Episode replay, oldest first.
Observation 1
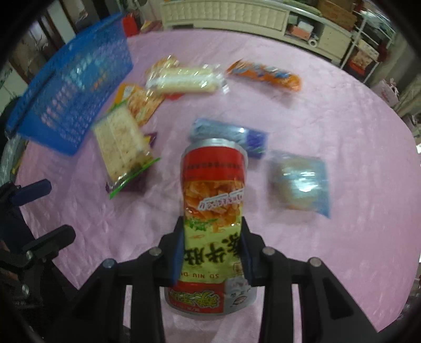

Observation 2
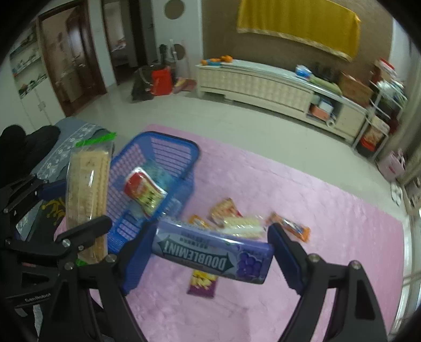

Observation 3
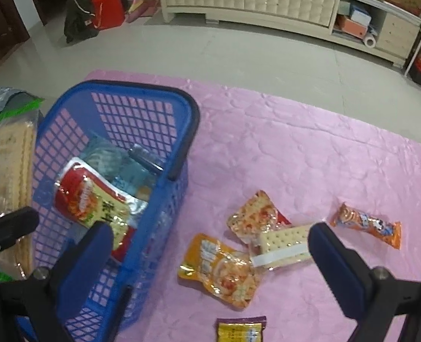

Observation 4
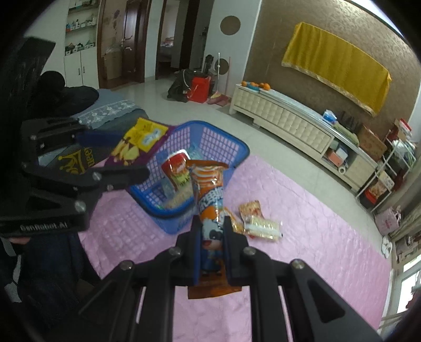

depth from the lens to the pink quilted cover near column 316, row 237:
0.350 m
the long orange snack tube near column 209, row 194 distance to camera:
0.106 m
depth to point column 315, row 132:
1.210 m
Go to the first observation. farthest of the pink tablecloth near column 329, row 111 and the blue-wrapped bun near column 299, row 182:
the pink tablecloth
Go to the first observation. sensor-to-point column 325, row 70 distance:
0.206 m
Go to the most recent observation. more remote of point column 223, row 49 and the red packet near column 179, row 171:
point column 223, row 49
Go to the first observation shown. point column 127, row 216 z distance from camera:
0.144 m
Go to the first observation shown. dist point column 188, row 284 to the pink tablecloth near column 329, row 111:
0.265 m
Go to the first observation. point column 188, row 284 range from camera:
0.087 m
